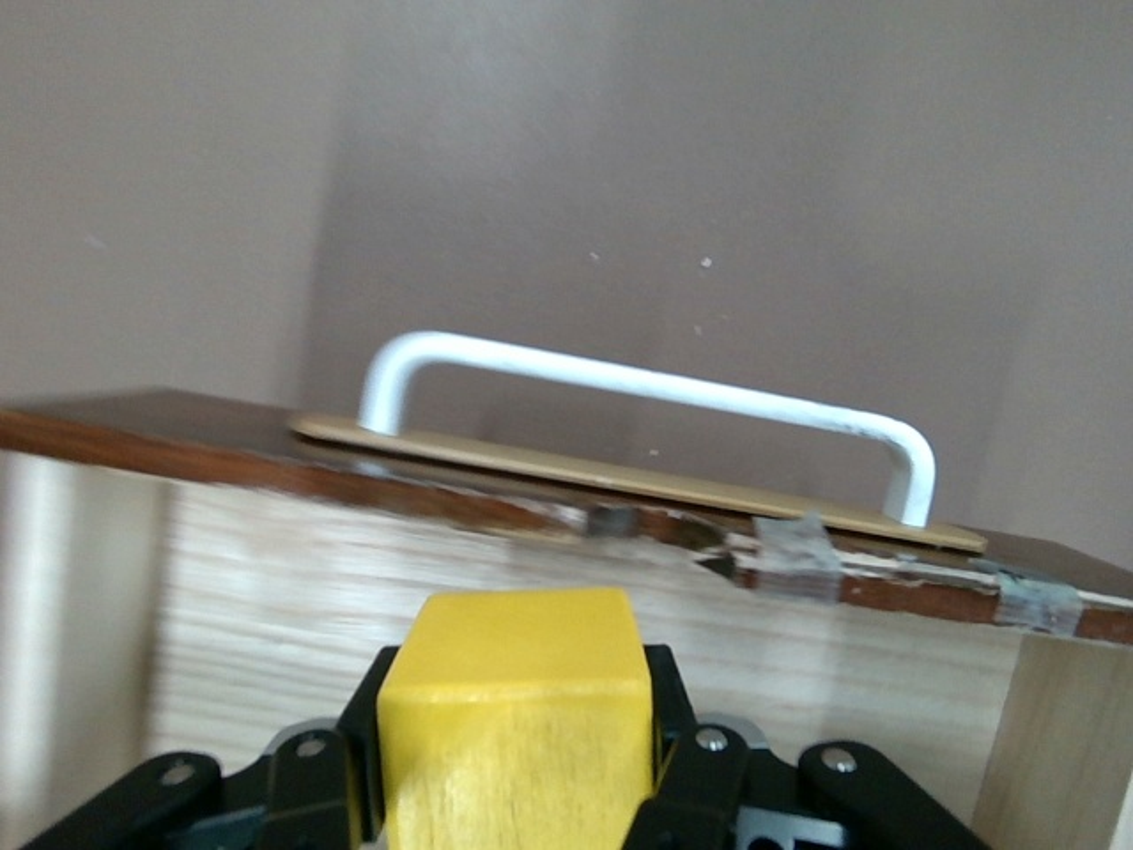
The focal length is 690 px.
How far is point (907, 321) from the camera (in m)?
0.339
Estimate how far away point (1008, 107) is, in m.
0.322
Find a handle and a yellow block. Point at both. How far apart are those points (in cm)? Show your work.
Handle: at (418, 349), depth ≈ 18.5 cm
Yellow block: at (517, 703), depth ≈ 11.8 cm
Offset in the image plane ≈ 7.6 cm
Depth offset = 18.5 − 11.8 = 6.7 cm
Straight-line distance = √(offset in the image plane² + depth offset²) = √(7.6² + 6.7²) = 10.1 cm
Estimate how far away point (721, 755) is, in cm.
11.0
